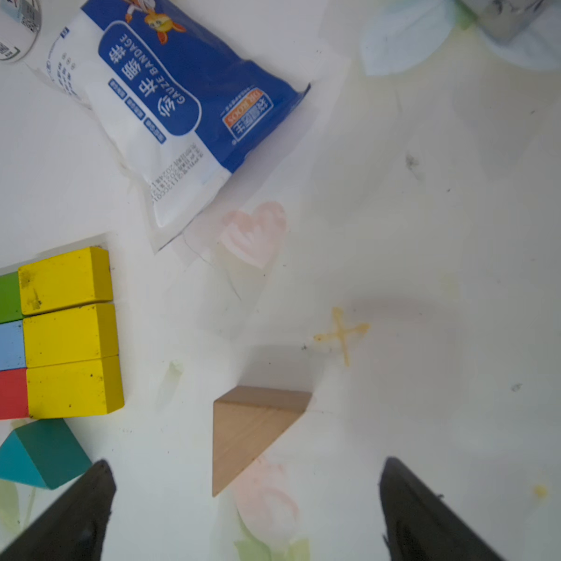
### How far is the tan triangle near <251, 428> in front of your fingers, counting only the gripper's forward direction? Roughly is fine. Write numbers in words.
four centimetres

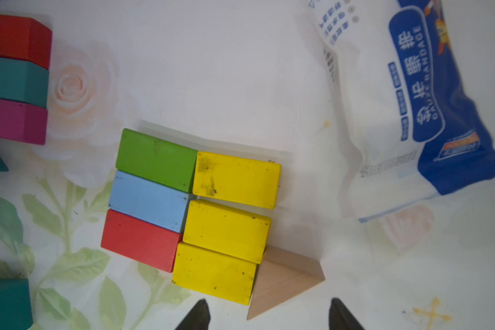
### How far is the tan triangle near <285, 278> in front of your fingers, counting only the gripper's forward direction? Roughly is fine. Write numbers in words.
three centimetres

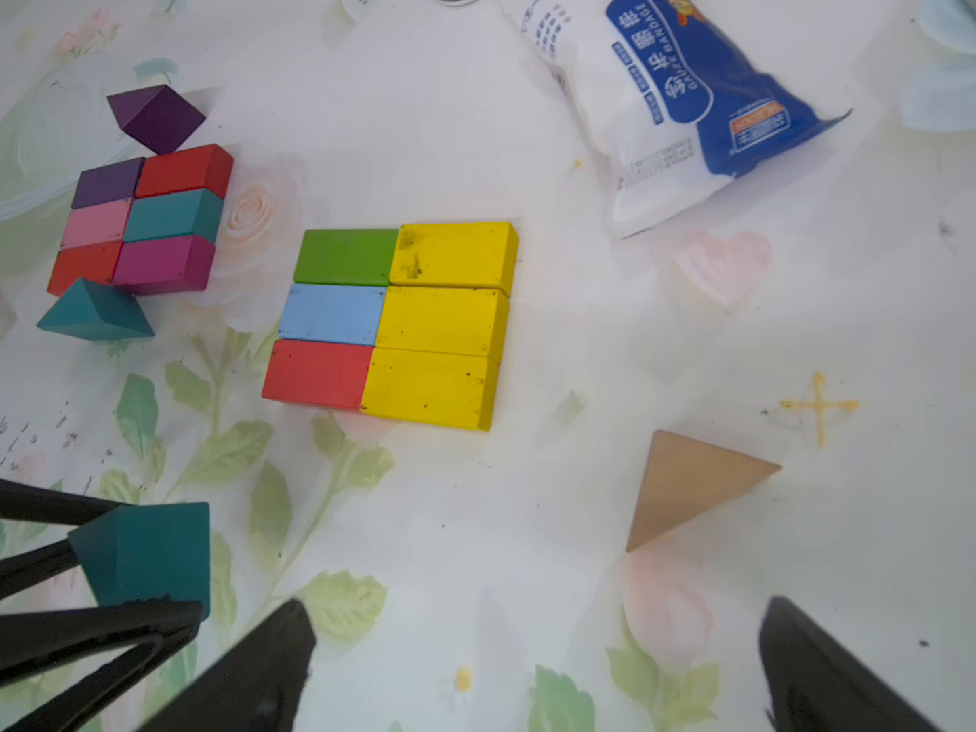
### How far is the blue-and-white packet near <669, 75> in front of your fingers, counting only the gripper's forward direction? Roughly is fine. Write numbers in words.
sixteen centimetres

